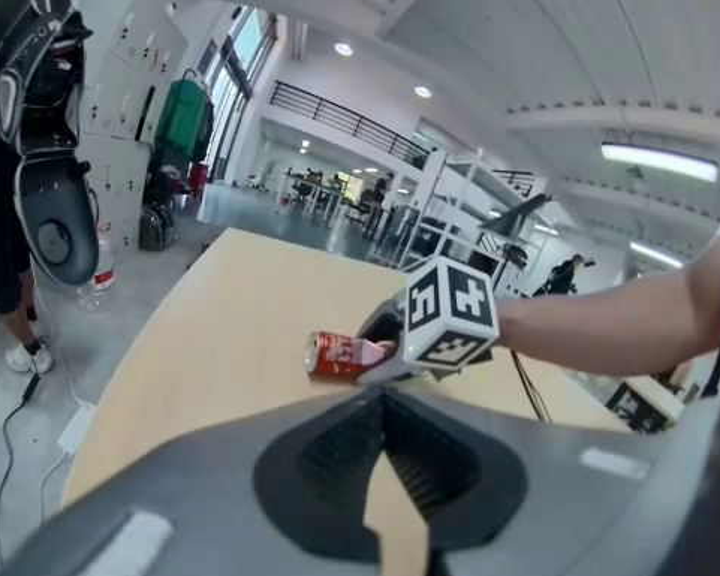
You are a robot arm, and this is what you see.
1. Do you think point [223, 123] or point [395, 132] is closer to the camera?
point [223, 123]
2. I'd like the distance from the camera to point [473, 162]. In metres, please. Just the number.
1.83
3. Pick the nearer of point [312, 379] and point [389, 169].
point [312, 379]
4. What is the distance between the camera and point [295, 145]? In metres, please. Just the number.
4.60
5. So how far away from us is point [389, 145] in this picture? In metres, please. Just the number.
4.49
6. Tell me the distance between point [389, 145] and point [312, 379]. In metres, please. Just the number.
5.41
